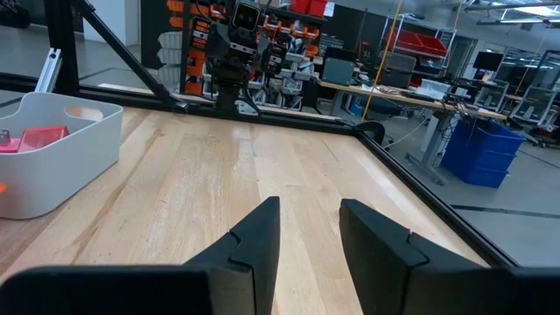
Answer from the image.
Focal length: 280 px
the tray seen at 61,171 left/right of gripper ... left
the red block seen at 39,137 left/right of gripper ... left
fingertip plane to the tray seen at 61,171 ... 182 mm
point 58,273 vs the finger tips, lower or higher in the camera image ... lower
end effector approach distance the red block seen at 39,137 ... 212 mm
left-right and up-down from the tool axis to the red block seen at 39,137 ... 289 mm to the left and 36 mm down
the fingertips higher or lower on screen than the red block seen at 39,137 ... lower
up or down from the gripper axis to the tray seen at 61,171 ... down
